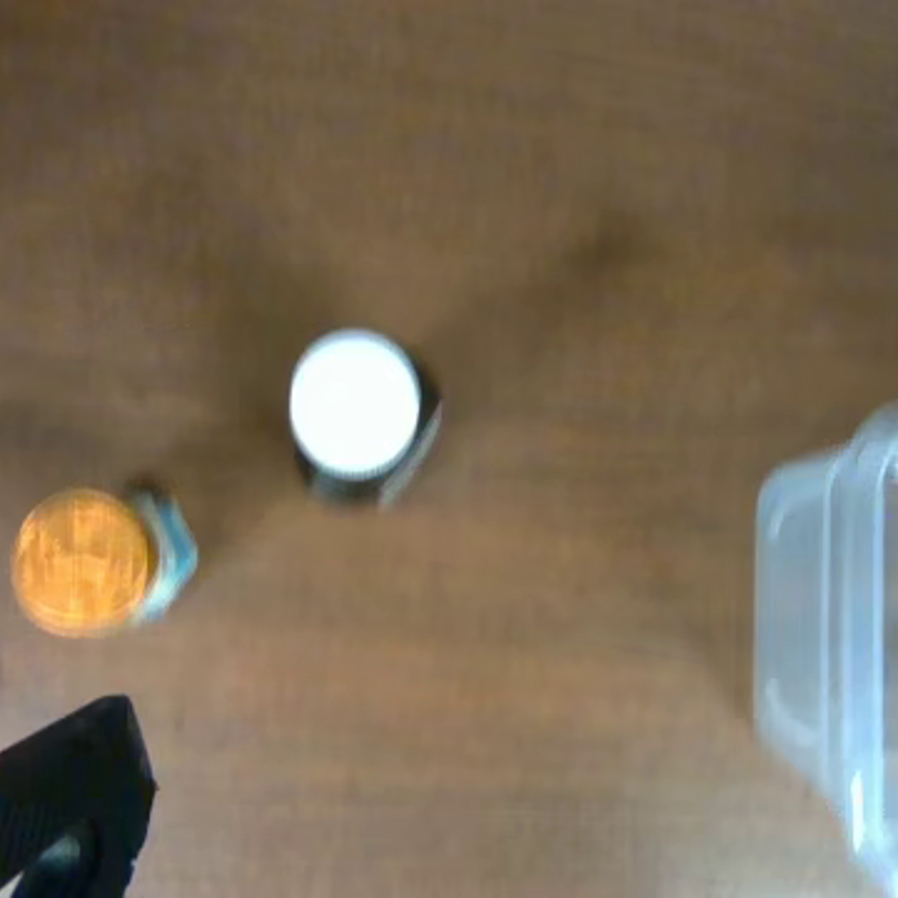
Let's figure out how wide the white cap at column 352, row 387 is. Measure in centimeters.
About 3.0 cm.

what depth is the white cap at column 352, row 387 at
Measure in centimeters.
About 19.2 cm.

